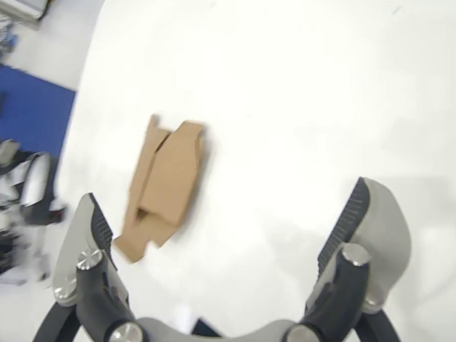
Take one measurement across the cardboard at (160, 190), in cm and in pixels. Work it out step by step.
True size ≈ 20.8 cm
Endpoints: (141, 258), (180, 125)
Size in the image = √((180 - 141)² + (258 - 125)²) = 139 px
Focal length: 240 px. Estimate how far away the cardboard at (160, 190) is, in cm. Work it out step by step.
Depth = focal length · true size / size in the image = 240 · 20.8 / 139 = 35.9 cm
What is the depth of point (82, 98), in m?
0.664
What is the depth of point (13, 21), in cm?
443.6
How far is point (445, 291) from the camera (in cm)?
15.6
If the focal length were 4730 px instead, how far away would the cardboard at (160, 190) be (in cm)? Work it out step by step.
Depth = focal length · true size / size in the image = 4730 · 20.8 / 139 = 707.8 cm
